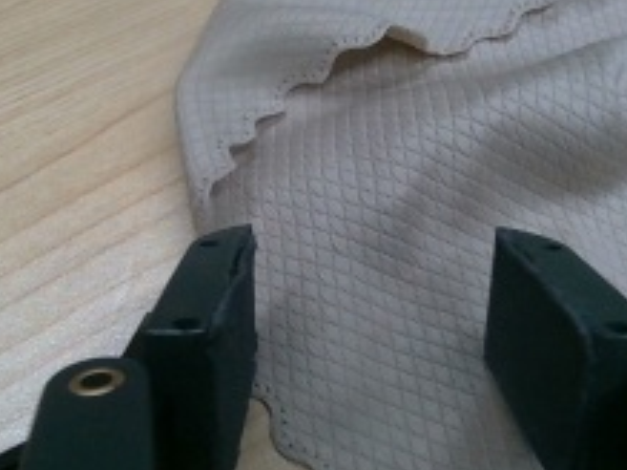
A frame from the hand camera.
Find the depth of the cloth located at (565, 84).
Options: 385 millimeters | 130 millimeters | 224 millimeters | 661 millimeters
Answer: 130 millimeters
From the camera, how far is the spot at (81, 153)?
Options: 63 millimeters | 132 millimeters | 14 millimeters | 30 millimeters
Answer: 132 millimeters
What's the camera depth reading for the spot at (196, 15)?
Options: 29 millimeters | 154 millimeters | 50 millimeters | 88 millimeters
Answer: 154 millimeters
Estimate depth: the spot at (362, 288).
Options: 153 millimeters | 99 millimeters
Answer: 99 millimeters
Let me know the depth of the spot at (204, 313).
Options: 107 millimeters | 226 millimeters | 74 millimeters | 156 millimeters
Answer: 74 millimeters
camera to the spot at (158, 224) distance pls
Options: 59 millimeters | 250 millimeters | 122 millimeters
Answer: 122 millimeters
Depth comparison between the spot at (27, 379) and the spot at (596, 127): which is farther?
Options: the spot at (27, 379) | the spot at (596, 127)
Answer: the spot at (596, 127)
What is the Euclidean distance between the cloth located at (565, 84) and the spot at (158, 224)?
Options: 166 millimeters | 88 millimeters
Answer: 88 millimeters
